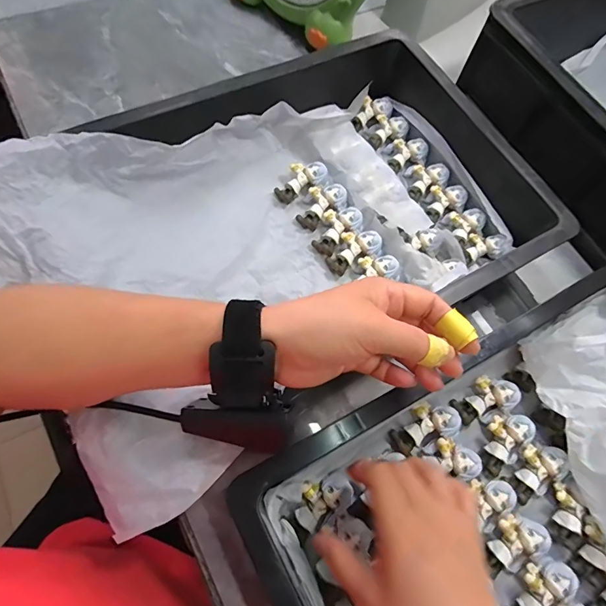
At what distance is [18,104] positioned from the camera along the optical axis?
0.517 metres

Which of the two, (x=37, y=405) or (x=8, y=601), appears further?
(x=37, y=405)

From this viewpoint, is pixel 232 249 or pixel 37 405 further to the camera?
pixel 232 249

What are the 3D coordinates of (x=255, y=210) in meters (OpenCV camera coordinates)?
(-0.050, -0.099, 0.434)

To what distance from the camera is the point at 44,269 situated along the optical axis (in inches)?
12.09

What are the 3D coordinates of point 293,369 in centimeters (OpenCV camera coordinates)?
(-0.5, 3.8, 22.6)

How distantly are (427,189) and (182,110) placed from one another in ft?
0.897

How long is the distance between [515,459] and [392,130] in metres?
0.380

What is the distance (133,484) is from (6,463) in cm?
108.4

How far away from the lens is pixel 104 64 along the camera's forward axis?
55.1cm

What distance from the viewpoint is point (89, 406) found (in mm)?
268

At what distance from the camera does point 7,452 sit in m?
1.053

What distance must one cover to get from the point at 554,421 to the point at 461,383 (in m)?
0.097

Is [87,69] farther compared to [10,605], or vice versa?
[87,69]

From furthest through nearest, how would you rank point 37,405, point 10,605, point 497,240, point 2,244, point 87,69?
point 87,69 → point 497,240 → point 2,244 → point 37,405 → point 10,605

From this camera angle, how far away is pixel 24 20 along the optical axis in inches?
23.66

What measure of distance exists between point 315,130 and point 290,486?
0.375m

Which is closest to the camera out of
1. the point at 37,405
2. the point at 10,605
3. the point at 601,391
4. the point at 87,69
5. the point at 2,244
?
the point at 10,605

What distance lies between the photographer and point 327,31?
1.735ft

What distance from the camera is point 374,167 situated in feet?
1.470

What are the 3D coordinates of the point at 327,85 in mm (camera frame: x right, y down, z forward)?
(31, -266, 493)

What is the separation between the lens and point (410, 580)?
0.219m

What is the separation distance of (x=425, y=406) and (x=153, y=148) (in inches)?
13.79
